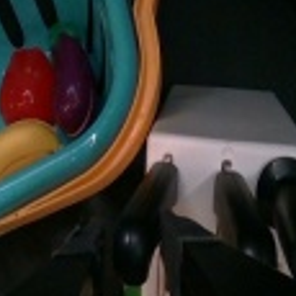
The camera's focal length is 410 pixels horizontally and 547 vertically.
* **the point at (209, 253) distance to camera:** 10.6cm
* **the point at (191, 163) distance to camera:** 17.0cm
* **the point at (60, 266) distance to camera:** 10.1cm
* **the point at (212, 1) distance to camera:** 32.8cm
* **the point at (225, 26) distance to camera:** 32.1cm
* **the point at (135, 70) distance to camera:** 18.0cm
